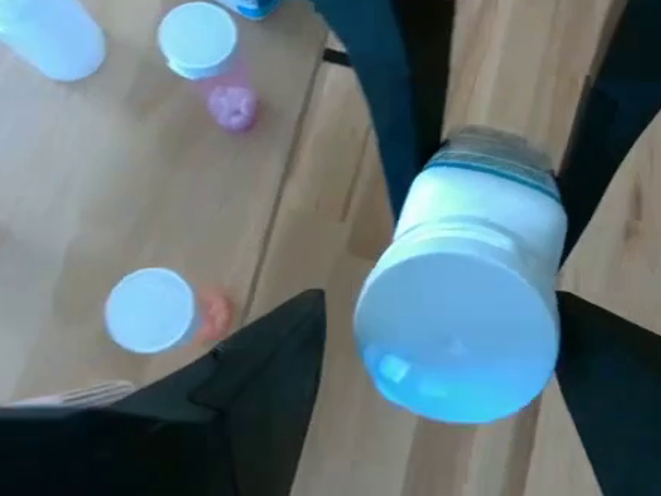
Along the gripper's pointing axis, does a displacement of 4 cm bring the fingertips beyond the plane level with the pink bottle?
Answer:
nope
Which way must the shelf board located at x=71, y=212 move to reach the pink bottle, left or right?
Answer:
right
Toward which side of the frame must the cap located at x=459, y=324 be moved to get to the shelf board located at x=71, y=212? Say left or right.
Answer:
left
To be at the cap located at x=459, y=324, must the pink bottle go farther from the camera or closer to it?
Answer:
closer
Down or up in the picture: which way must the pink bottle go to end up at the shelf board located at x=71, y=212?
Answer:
down
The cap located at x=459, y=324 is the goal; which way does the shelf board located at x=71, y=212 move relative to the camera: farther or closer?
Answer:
closer
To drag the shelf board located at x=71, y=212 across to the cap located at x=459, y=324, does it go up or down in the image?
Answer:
down
